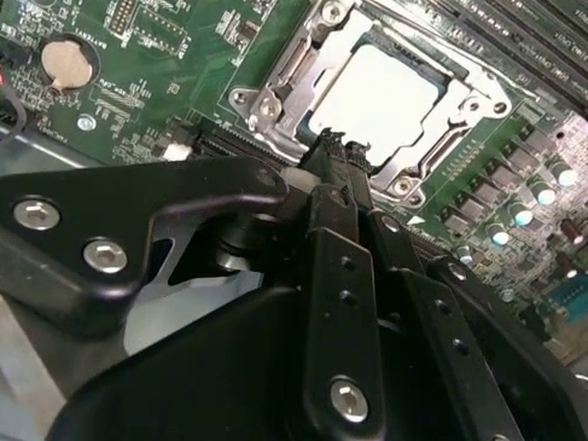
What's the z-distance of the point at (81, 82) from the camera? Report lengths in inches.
7.5in
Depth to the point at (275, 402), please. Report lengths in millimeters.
67mm
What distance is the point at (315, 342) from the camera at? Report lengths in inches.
2.8in
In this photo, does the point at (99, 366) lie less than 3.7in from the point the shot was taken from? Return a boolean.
True
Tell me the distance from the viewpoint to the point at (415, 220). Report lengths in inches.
9.2in
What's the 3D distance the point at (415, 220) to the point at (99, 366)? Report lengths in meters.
0.188m
